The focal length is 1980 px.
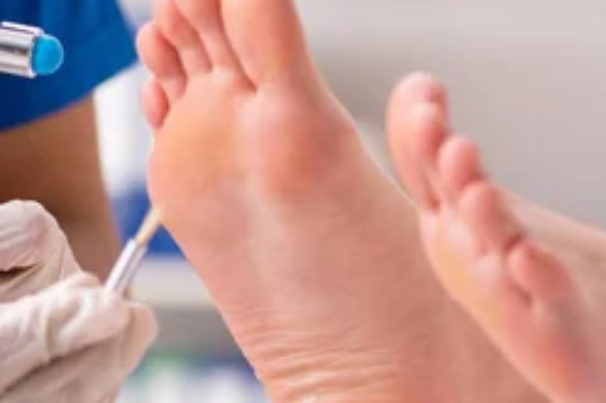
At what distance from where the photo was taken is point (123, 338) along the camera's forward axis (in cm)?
72

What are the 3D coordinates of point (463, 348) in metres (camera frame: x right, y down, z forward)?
(0.07, 0.06, 0.83)

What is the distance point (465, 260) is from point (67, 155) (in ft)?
2.20

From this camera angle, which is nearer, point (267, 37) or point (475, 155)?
point (475, 155)

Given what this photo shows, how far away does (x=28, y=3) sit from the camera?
129 cm

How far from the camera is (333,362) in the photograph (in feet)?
2.70

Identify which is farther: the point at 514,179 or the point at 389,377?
the point at 514,179

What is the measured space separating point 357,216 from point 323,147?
0.11 feet

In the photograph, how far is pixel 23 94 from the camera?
1.27 meters

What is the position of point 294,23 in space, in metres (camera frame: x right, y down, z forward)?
(0.00, -0.07, 0.80)

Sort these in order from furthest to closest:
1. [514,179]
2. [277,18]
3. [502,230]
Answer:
[514,179] > [277,18] > [502,230]

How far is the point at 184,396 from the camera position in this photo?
2994 millimetres

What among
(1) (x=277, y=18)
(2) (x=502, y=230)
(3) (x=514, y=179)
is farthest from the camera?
(3) (x=514, y=179)

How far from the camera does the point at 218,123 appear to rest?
0.82m

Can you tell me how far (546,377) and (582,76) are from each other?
2676 mm

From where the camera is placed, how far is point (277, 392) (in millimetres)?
834

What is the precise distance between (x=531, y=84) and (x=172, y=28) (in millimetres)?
2519

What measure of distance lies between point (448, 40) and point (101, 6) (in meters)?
2.00

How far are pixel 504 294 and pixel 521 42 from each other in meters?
2.69

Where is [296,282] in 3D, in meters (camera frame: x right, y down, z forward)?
(0.00, 0.03, 0.82)

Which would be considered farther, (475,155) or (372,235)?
(372,235)

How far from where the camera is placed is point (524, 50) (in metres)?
3.31

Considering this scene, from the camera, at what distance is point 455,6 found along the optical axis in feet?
10.9
